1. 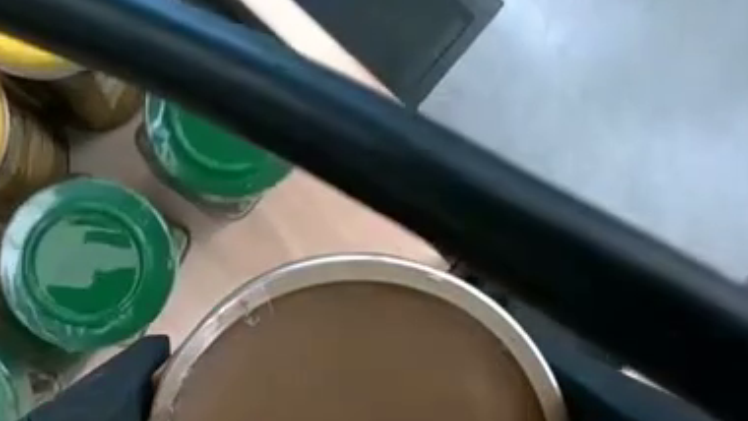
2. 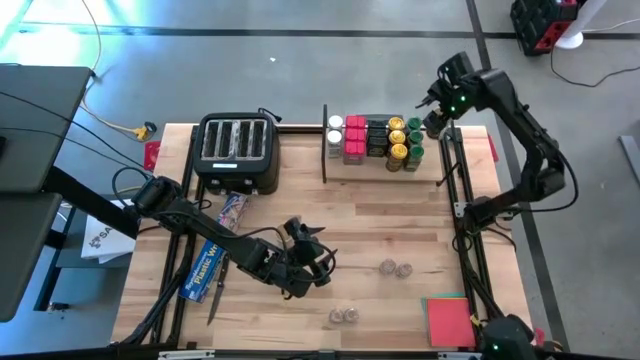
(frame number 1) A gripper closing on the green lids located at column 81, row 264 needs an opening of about 4 centimetres.
